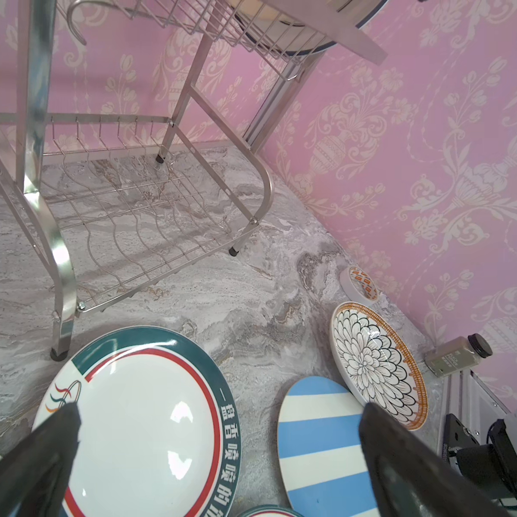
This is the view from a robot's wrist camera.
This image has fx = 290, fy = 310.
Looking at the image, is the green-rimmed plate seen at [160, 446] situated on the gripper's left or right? Left.
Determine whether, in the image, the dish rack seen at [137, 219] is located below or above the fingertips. Above.
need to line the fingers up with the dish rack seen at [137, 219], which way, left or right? Left.
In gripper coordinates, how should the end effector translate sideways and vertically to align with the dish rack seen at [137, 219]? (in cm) 12 centimeters to the left / 7 centimeters down.
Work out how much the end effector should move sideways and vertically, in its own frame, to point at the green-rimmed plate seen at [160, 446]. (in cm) 6 centimeters to the left / 21 centimeters down.
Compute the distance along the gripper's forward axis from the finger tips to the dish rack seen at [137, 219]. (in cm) 37 centimeters.
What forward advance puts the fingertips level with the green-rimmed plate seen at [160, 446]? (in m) 0.12 meters.
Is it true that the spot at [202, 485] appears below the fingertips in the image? Yes.
